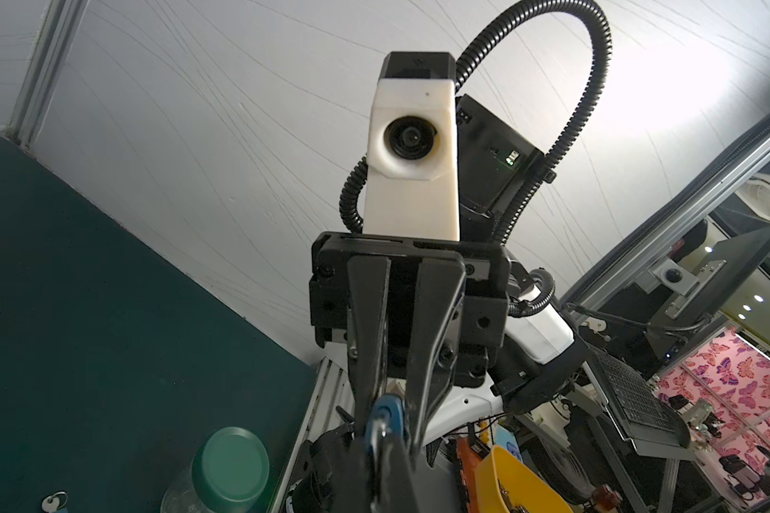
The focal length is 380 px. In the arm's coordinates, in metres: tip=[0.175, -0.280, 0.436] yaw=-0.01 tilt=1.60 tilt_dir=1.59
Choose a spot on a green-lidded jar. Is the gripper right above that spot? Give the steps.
Green-lidded jar: pixel (217, 487)
Where the gripper would land: (366, 464)
Offset right in the picture ~ 0.049 m (measured parallel to the ground, though from here the point appears left of the landing spot)
Offset up in the picture ~ 0.194 m (measured parallel to the ground, though from here the point appears below the landing spot)
Picture right, in the arm's axes = (cos(yaw), sin(yaw)) = (cos(-0.01), sin(-0.01)) = (1.000, -0.010)
Picture up, in the arm's axes = (-sin(yaw), cos(yaw)) = (0.010, 1.000)
Move = offset right * picture right + offset up * picture up = 0.049 * (1.000, -0.010) + 0.194 * (0.010, 1.000) = (0.051, 0.194) m
Target = tip + move = (0.175, -0.280) + (0.051, 0.194) = (0.226, -0.086) m
Distance to move = sqrt(0.051**2 + 0.194**2) = 0.201 m
Lined up (within 0.02 m)? 0.201 >= 0.02, so no
